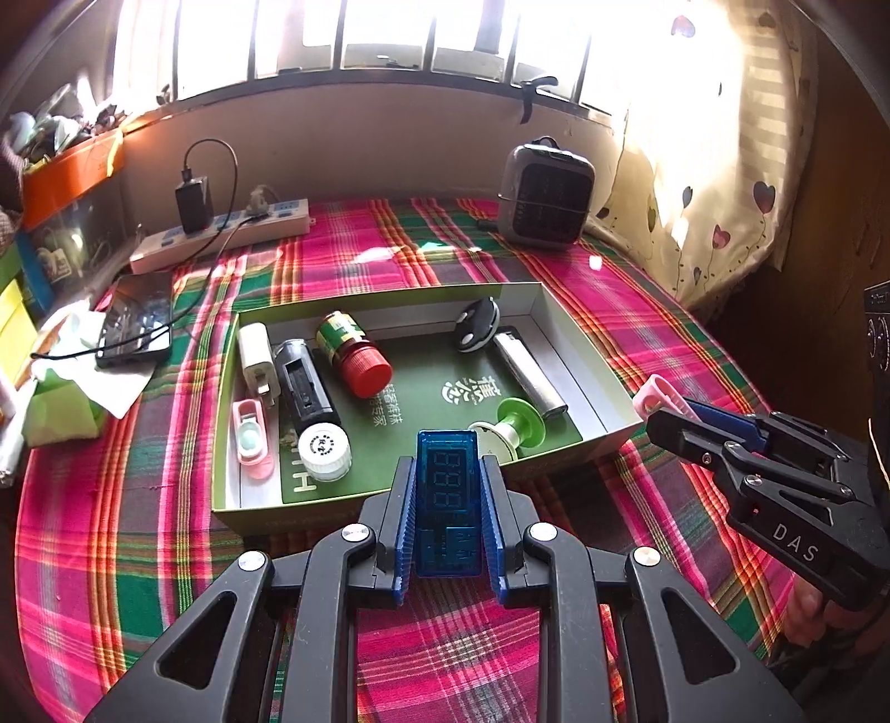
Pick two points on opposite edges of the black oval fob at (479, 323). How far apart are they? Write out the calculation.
Real span ≈ 4.2 cm
Edge pixels: (453, 341), (499, 310)
Apparent span = √((499 - 453)² + (341 - 310)²) = 55 px
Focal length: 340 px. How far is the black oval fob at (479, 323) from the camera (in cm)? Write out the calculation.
Distance = focal length × real span / apparent span = 340 × 4.2 / 55 = 26.0 cm
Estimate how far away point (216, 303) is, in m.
0.265
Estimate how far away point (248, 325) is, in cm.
21.5
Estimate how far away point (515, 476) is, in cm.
17.4
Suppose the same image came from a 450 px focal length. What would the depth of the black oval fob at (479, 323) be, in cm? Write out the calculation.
Distance = focal length × real span / apparent span = 450 × 4.2 / 55 = 34.4 cm
